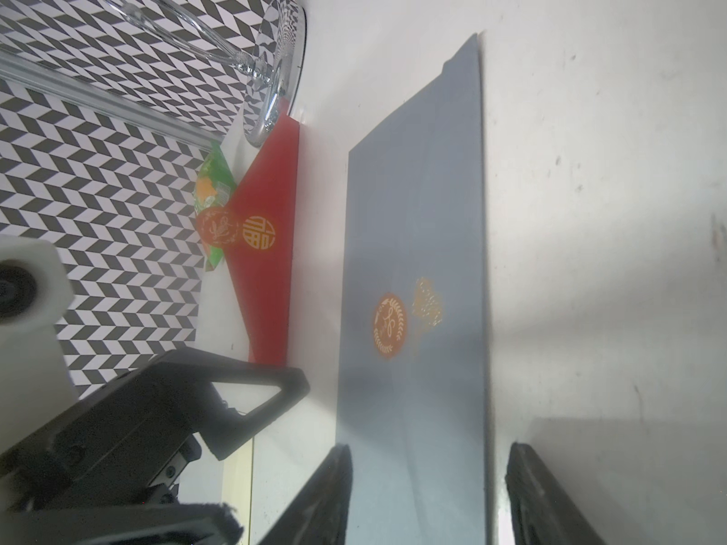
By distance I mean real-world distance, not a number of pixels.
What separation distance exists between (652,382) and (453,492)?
0.252 feet

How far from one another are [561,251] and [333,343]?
5.69 inches

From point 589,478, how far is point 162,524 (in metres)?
0.125

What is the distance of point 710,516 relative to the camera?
1.98 inches

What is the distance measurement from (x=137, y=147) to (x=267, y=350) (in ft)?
2.043

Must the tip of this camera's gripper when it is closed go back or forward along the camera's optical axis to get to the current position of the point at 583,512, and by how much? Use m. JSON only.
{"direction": "back", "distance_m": 0.022}

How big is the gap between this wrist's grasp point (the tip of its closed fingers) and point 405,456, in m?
0.043

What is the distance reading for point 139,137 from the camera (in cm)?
68.2

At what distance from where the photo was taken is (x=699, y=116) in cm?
6.1

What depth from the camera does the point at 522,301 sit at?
9.2cm

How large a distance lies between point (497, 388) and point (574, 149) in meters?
0.075

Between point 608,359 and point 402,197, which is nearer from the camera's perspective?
point 608,359

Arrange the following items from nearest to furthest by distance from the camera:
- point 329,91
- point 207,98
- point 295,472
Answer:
point 295,472 < point 329,91 < point 207,98

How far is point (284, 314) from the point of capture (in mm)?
264

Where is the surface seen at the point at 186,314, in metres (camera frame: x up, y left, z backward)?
(-0.088, 0.367, -0.717)

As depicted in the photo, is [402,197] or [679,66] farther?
[402,197]

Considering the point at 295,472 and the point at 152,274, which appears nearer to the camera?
the point at 295,472

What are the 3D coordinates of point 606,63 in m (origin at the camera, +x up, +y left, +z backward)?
(0.057, -0.071, -0.080)

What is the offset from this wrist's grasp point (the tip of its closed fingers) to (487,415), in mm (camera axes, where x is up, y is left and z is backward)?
(8, -27, -6)

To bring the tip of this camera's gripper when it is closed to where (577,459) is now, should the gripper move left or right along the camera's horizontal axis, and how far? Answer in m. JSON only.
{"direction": "right", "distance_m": 0.042}

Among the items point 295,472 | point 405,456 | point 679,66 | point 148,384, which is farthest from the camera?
point 295,472

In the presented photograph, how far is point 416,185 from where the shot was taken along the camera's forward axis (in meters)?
0.145

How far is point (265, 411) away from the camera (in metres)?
0.174

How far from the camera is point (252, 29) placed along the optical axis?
448 millimetres

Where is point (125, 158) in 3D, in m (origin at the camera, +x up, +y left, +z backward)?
(0.199, 0.442, -0.671)

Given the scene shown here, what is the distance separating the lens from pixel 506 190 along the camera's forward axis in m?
0.103

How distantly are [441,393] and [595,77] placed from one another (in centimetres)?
11.1
